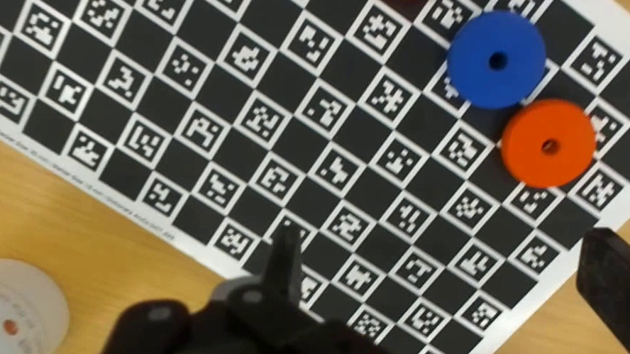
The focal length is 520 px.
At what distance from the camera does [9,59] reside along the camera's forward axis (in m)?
0.237

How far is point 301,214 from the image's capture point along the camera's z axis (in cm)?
24.5

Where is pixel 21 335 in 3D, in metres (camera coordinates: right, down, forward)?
(-0.133, 0.072, 0.246)

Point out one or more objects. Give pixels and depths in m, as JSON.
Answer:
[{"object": "checkered board", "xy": [242, 126], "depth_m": 0.234}, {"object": "blue disc", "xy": [477, 60], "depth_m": 0.200}]

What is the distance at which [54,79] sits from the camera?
9.37 inches

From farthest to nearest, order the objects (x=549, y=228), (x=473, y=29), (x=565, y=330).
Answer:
(x=565, y=330), (x=549, y=228), (x=473, y=29)

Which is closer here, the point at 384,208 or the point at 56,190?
the point at 384,208

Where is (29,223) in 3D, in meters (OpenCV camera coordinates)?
(-0.143, 0.023, 0.270)

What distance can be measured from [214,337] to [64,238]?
19.1 centimetres

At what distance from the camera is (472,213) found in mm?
233

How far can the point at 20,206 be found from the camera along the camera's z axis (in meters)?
0.268

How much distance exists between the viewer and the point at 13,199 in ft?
0.877

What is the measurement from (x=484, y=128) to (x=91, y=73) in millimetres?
173

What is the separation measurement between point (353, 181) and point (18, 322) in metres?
0.166

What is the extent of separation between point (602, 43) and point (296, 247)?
151 mm

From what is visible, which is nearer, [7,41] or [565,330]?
[7,41]

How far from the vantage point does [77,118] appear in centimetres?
24.3

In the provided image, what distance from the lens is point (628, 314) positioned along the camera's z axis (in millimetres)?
129
